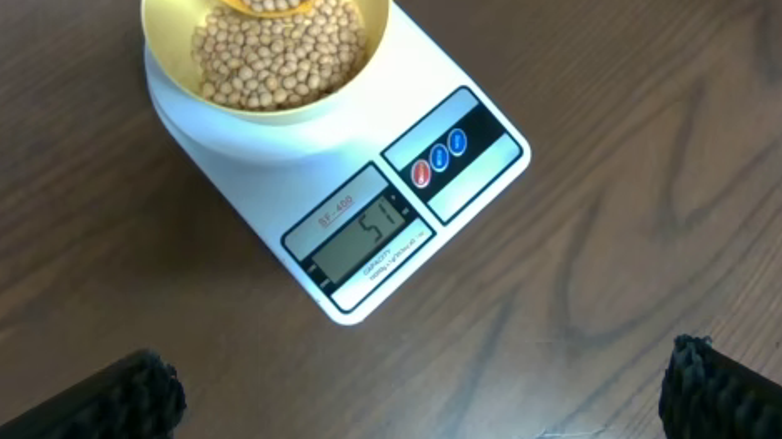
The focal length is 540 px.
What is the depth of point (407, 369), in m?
0.298
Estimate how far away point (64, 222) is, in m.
0.305
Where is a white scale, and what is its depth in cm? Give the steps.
Pixel: (357, 186)
Endpoints: (233, 204), (422, 33)
Apparent size = sqrt((422 - 233)^2 + (204 - 33)^2) = 255 px
Physical size: about 15.0 cm
Depth = focal length * physical size / apparent size = 540 * 15.0 / 255 = 31.8 cm
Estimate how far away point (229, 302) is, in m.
0.300
